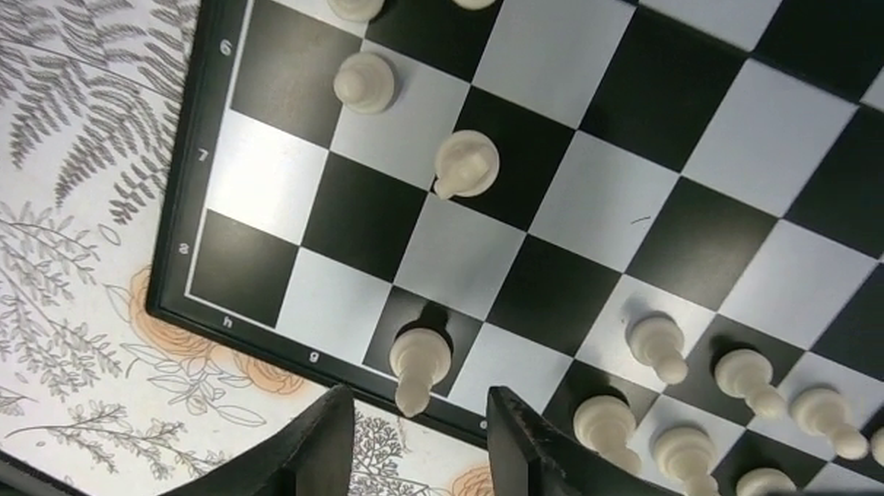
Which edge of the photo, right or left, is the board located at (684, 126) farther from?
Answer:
left
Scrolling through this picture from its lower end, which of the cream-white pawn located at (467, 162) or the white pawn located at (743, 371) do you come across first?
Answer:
the white pawn
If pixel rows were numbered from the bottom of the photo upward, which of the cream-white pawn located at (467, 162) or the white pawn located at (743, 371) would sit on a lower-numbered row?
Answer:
the white pawn
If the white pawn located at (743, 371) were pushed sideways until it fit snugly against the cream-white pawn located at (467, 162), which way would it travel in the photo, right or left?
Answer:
left
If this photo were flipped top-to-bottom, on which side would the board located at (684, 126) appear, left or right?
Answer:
right
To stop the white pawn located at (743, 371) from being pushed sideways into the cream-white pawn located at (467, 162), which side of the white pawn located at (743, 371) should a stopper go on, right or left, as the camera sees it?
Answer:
left
